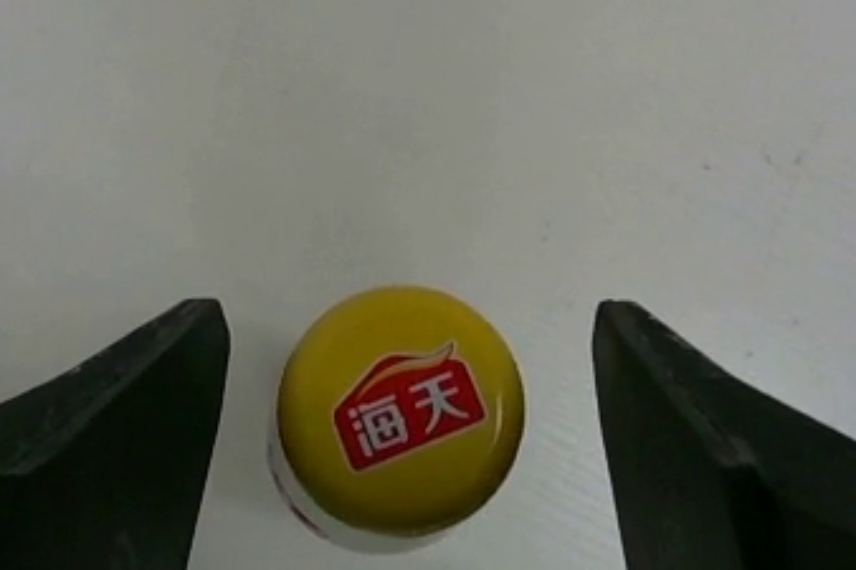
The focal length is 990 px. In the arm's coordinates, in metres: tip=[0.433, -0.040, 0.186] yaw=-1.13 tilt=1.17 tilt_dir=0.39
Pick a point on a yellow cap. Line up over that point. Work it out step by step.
Yellow cap: at (398, 416)
Going straight down, the gripper lands at: (405, 324)
Error right in the picture ≈ -0.002 m
Error up in the picture ≈ -0.016 m
Picture right, in the arm's axes = (cos(yaw), sin(yaw)) = (cos(-1.13), sin(-1.13)) = (0.427, -0.904)
Picture up, in the arm's axes = (-sin(yaw), cos(yaw)) = (0.904, 0.427)
Move = error right * picture right + error up * picture up = -0.002 * (0.427, -0.904) + (-0.016) * (0.904, 0.427) = (-0.015, -0.005) m
Target = tip + move = (0.433, -0.040) + (-0.015, -0.005) = (0.418, -0.045) m
Distance to move = sqrt((-0.015)^2 + (-0.005)^2) = 0.016 m
Already lined up (within 0.02 m)? 0.016 < 0.02, so yes
